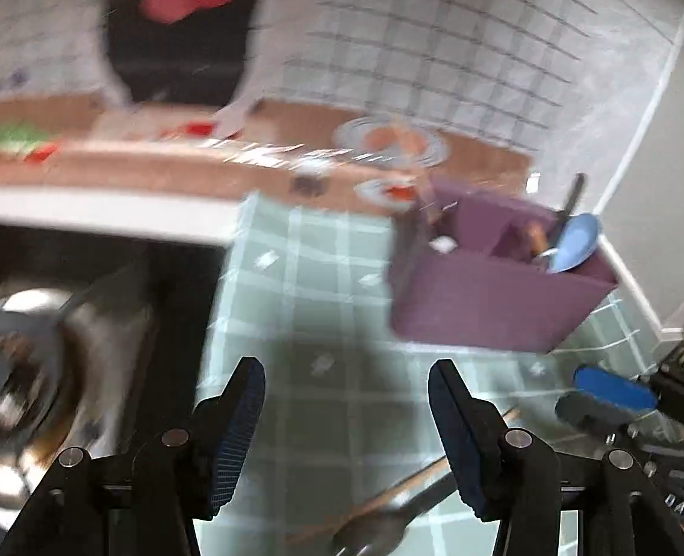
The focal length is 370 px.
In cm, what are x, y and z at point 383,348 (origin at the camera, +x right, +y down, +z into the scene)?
(3.3, 5.6, 28.7)

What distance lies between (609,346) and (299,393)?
0.343 meters

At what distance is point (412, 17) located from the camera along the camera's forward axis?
0.263 m

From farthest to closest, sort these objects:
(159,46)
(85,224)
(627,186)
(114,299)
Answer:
1. (627,186)
2. (85,224)
3. (159,46)
4. (114,299)

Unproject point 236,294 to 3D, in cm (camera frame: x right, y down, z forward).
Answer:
(-8.3, 1.4, 28.4)

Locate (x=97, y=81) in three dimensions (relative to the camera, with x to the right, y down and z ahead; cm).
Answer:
(-24.8, -19.6, 27.4)

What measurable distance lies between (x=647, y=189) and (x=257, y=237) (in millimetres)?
460

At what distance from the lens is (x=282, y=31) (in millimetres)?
269

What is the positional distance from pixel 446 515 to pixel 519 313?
0.161 m

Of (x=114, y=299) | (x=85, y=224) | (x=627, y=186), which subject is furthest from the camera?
(x=627, y=186)

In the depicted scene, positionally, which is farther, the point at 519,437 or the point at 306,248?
the point at 306,248

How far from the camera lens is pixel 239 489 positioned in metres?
0.185

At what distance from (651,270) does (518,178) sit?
0.204 m

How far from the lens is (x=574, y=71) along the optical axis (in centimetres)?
28.9

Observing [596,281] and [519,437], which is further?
[596,281]

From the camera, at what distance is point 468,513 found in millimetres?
202

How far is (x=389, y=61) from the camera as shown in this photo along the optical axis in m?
0.295

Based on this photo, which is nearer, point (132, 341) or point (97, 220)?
point (132, 341)

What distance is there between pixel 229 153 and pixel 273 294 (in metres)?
0.159

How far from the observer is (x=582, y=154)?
1.190 feet

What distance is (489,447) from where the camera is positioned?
0.074 metres

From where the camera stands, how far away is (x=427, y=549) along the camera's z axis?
18.2cm

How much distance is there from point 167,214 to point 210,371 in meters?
0.187
